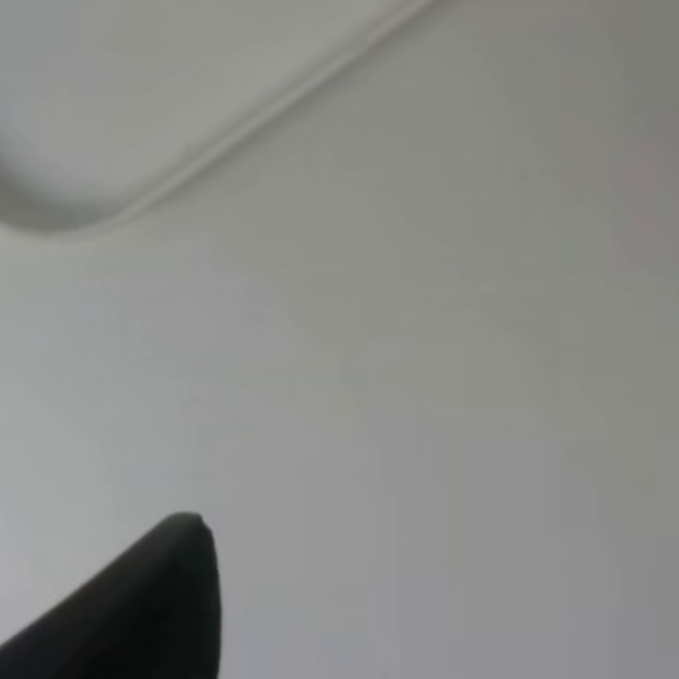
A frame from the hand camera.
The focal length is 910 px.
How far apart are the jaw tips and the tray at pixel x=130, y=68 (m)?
Around 0.167 m to the tray at pixel x=130, y=68.
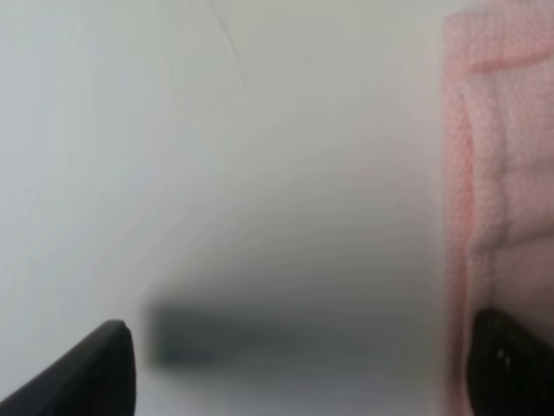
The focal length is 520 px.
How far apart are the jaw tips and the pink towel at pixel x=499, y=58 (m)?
Around 0.075 m to the pink towel at pixel x=499, y=58.
